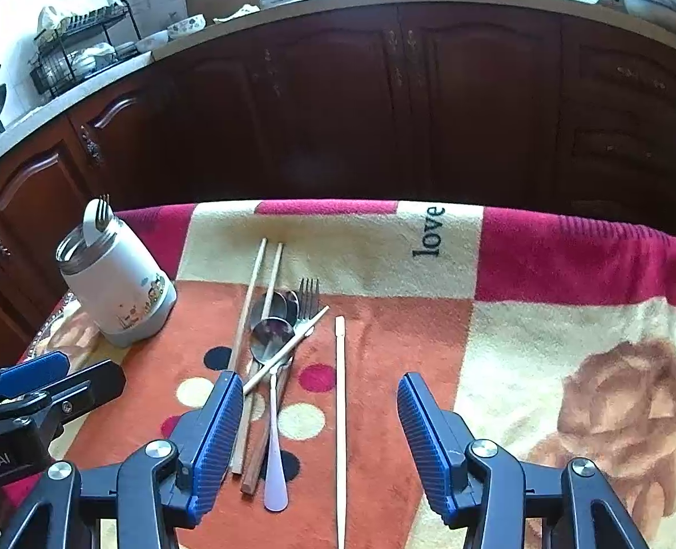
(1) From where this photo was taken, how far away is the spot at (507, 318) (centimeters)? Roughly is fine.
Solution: It's 28 centimeters away.
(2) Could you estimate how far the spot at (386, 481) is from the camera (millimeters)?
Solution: Roughly 215 millimeters from the viewpoint.
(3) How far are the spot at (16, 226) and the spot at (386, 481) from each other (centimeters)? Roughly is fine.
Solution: Around 96 centimeters, point to point.
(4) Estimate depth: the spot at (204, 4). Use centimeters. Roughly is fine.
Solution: 118 centimeters or so.
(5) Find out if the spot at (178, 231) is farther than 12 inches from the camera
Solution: Yes
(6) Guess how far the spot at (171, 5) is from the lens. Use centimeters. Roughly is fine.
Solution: Close to 120 centimeters.
